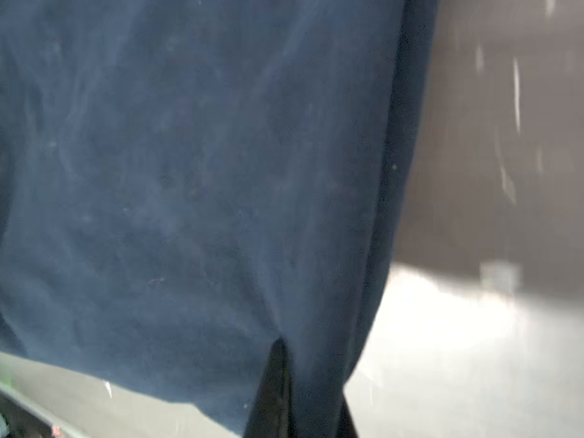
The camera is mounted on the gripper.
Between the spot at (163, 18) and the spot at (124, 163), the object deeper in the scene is the spot at (124, 163).
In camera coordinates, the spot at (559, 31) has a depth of 7.7 cm.
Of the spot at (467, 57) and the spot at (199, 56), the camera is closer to the spot at (467, 57).
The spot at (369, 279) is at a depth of 10.9 cm.
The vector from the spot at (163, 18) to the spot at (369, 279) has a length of 11.7 cm.
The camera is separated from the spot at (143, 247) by 14.7 cm.
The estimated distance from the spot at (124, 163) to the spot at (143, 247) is 3.5 cm.
